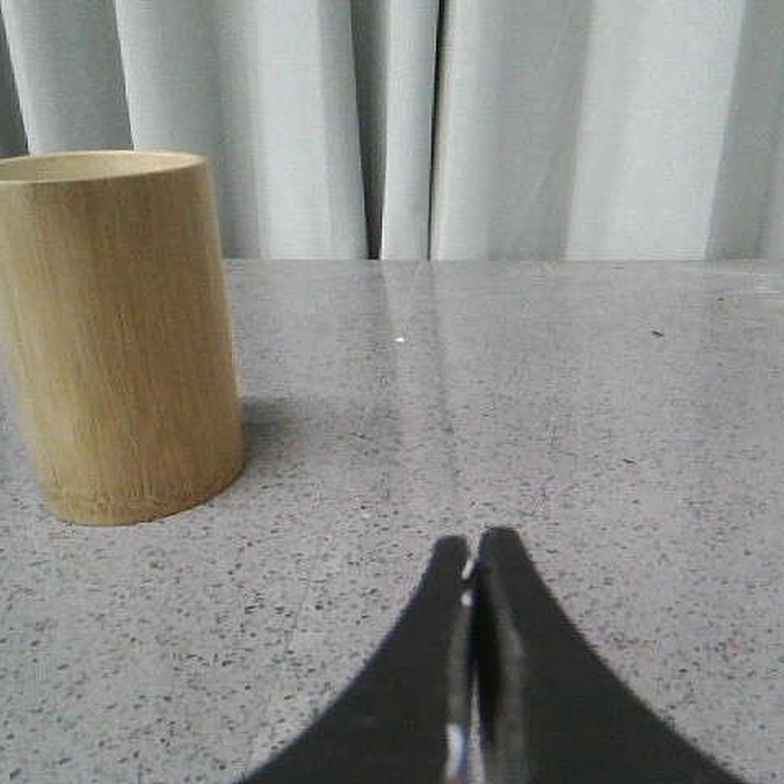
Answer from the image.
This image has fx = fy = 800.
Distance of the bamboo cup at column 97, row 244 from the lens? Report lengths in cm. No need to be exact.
around 26 centimetres
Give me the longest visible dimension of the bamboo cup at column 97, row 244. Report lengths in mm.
around 147 millimetres
